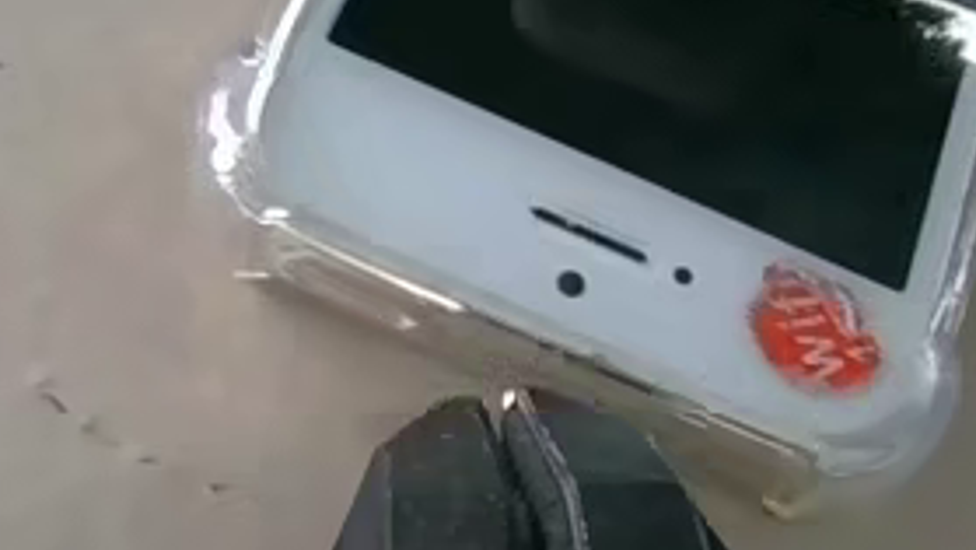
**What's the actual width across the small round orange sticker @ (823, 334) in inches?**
Around 0.4 inches

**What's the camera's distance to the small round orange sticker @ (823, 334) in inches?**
Around 4.2 inches

